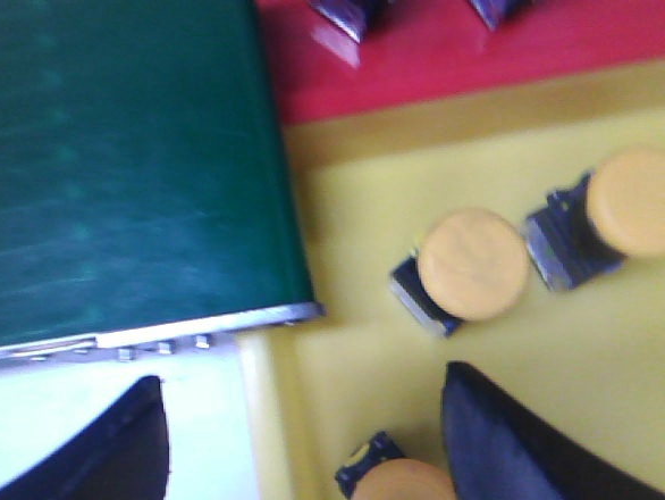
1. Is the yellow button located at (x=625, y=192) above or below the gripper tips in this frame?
above
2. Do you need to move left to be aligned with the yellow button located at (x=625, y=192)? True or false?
false
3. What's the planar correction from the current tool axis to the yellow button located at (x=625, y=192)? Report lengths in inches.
4.5 to the right; 0.9 up
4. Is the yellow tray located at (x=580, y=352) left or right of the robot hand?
right
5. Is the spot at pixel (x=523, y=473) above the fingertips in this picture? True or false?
false
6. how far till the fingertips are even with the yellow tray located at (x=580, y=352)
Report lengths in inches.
5.0
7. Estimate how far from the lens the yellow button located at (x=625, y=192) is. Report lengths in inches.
7.8
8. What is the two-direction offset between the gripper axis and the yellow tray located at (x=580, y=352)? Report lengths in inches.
5.1 to the right; 2.4 down
